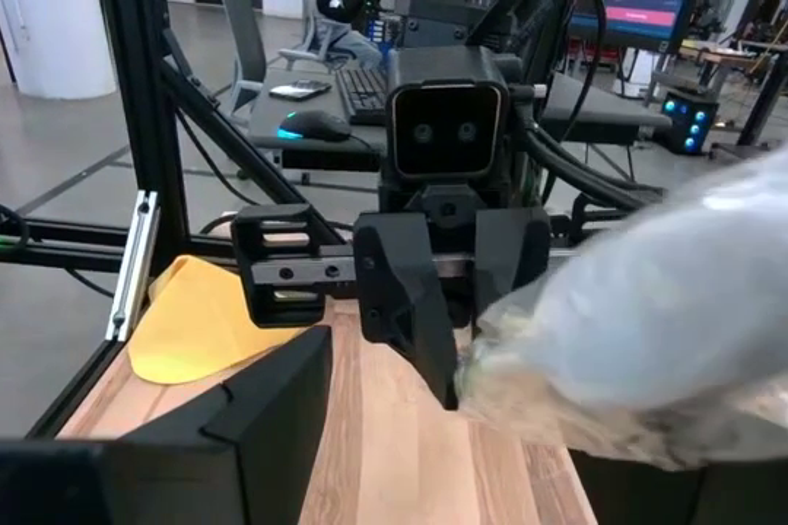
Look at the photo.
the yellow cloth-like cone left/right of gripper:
left
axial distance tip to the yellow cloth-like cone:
0.28 m
